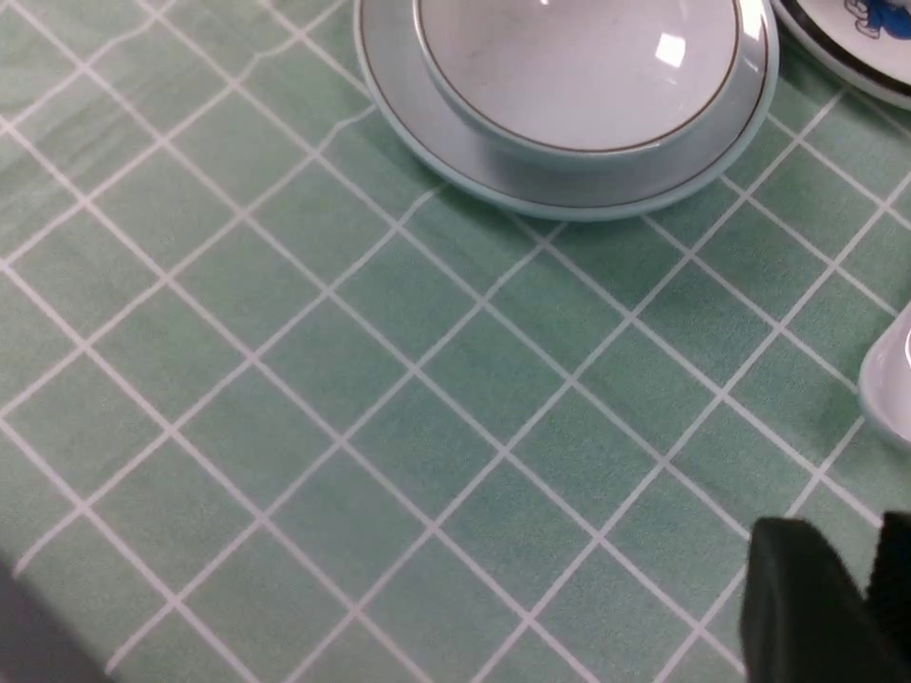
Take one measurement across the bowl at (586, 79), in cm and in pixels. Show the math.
Real size ~ 11.4 cm
Edge pixels: (435, 84), (727, 84)
Apparent size = 727 - 435 = 292 px
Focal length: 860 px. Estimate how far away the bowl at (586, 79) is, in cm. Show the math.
Distance from the camera = focal length * real size / apparent size = 860 * 11.4 / 292 = 33.6 cm
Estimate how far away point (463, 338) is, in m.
0.343
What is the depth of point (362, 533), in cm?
31.5
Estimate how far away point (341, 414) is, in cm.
32.9
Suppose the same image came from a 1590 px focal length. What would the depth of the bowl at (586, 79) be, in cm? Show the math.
Distance from the camera = focal length * real size / apparent size = 1590 * 11.4 / 292 = 62.1 cm
